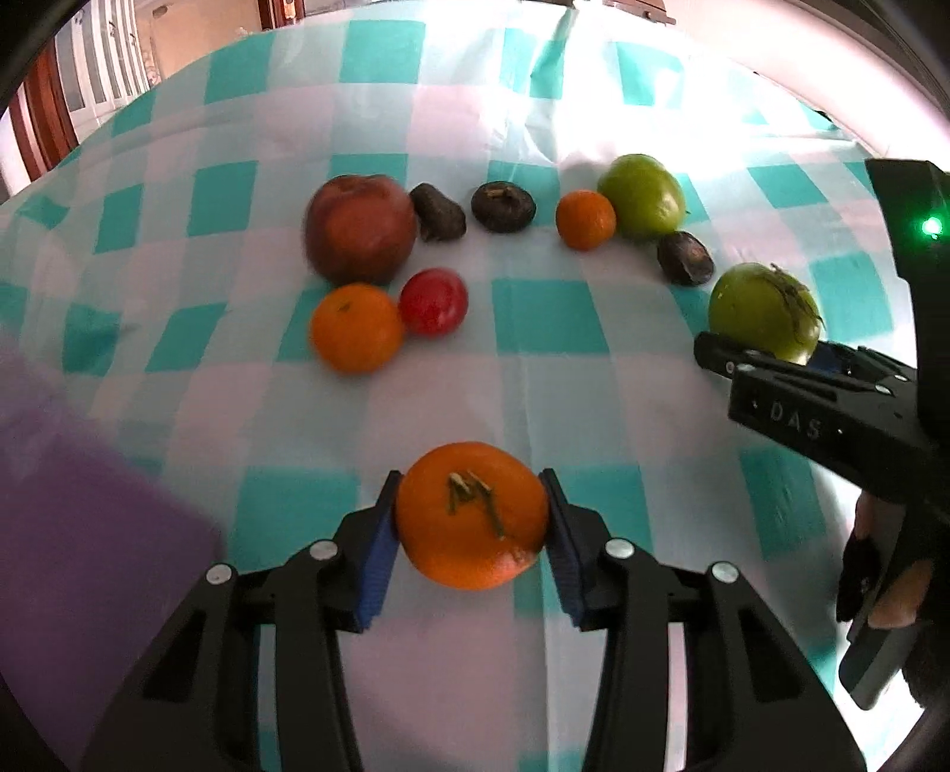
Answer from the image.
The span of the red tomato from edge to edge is 3.2 centimetres.
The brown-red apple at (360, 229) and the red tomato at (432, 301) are 5.3 centimetres apart.
